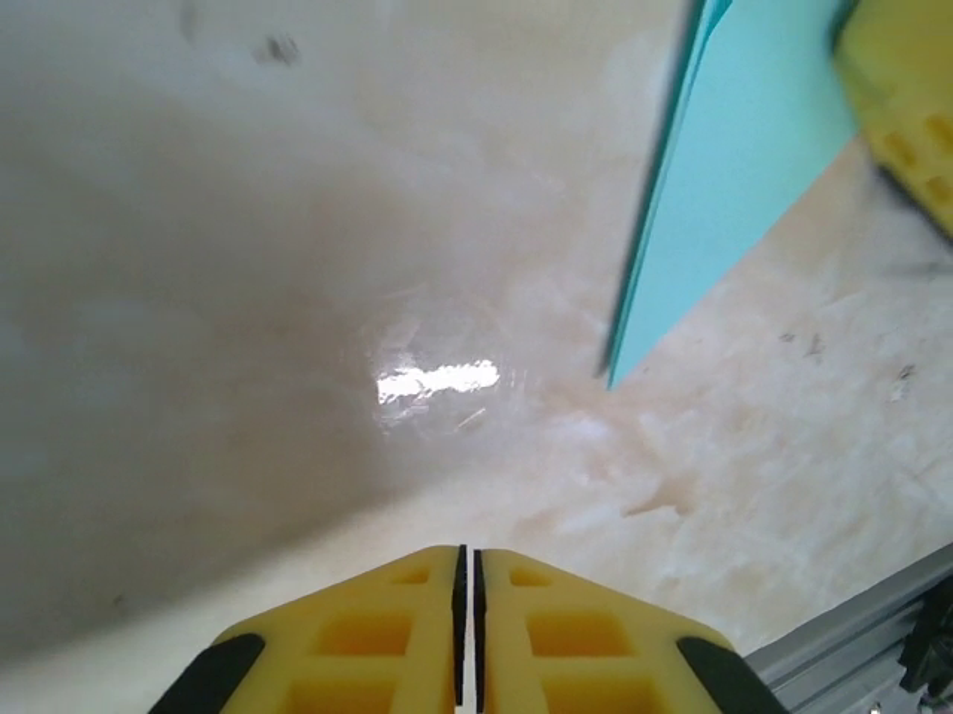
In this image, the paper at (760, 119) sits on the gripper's right.
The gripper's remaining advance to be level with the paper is 2 in.
